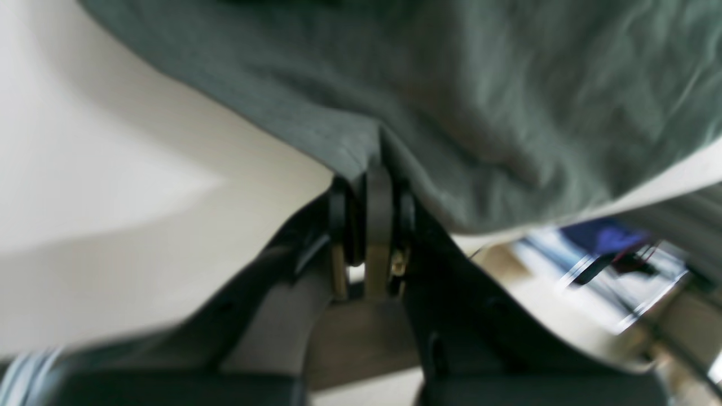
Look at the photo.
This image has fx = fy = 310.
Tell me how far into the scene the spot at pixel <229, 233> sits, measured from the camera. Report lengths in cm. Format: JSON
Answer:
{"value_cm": 11.8}
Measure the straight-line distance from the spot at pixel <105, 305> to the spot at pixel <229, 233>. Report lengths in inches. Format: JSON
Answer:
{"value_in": 2.5}
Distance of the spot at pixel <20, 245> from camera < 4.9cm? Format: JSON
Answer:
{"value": false}
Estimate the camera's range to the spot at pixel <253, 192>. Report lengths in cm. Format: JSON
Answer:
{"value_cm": 11.2}
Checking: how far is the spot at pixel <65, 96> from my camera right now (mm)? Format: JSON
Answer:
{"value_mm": 89}
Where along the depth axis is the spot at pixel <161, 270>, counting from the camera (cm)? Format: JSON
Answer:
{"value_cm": 12.1}
